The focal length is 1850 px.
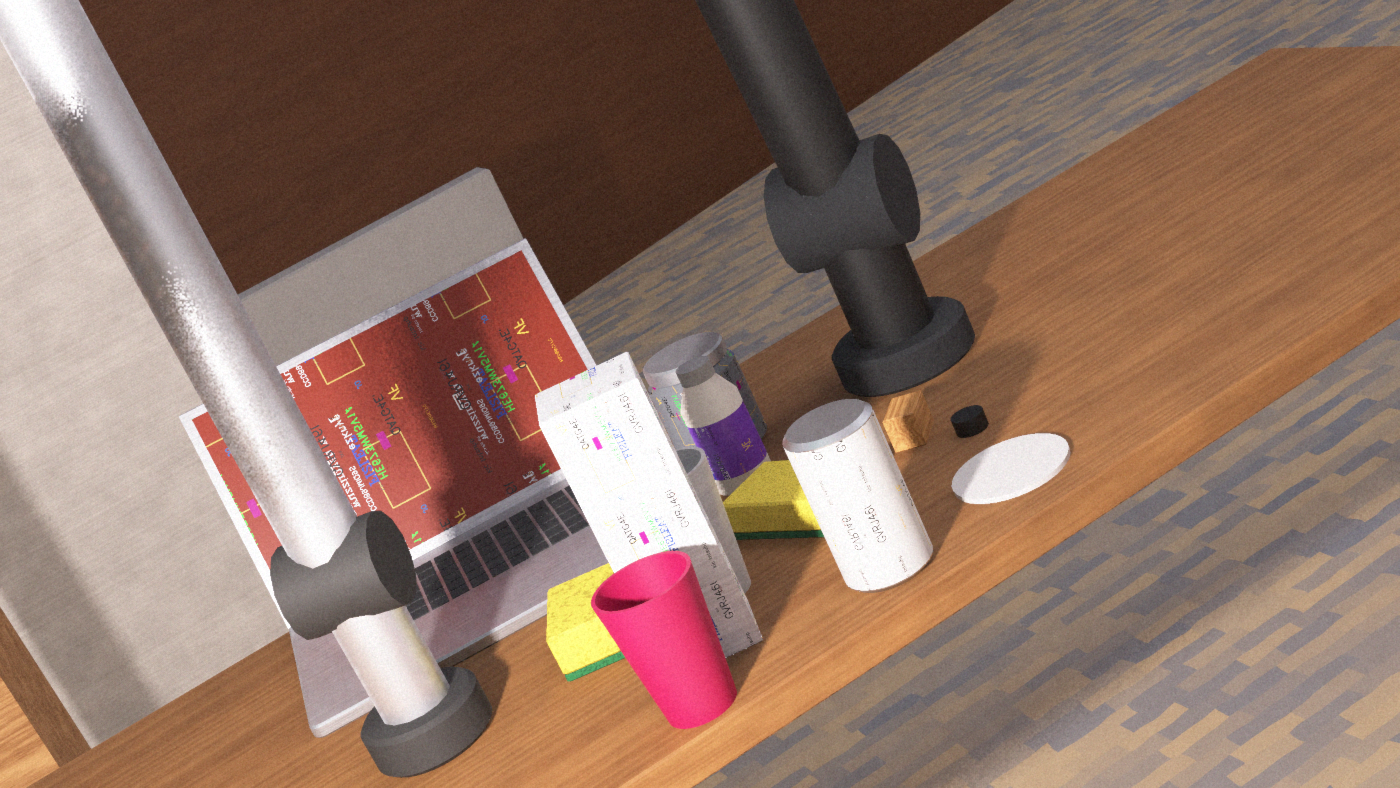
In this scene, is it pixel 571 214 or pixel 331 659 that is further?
pixel 571 214

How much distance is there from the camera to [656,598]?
116.9 centimetres

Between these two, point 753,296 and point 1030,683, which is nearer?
point 1030,683

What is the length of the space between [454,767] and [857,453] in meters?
0.365

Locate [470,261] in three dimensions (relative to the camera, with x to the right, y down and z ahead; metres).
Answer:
(-0.379, -0.219, 3.051)

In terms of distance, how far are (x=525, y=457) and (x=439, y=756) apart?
441 millimetres

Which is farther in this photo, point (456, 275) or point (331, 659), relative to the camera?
point (456, 275)

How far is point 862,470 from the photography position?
4.055 feet

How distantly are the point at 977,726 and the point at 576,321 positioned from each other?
2475 millimetres

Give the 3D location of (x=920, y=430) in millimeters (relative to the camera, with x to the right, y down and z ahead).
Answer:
(173, 29, 1454)

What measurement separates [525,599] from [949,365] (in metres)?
0.410

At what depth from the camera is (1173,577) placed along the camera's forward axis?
7.613 feet

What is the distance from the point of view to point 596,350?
4.240 metres

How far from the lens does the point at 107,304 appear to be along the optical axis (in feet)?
10.321

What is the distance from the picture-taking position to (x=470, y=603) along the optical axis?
152.9cm

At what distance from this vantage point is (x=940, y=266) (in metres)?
1.827

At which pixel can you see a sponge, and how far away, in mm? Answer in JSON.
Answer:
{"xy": [579, 626], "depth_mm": 1336}

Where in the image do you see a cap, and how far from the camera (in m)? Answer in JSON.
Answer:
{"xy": [969, 421], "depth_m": 1.432}

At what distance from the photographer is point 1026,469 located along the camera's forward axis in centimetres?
133.6
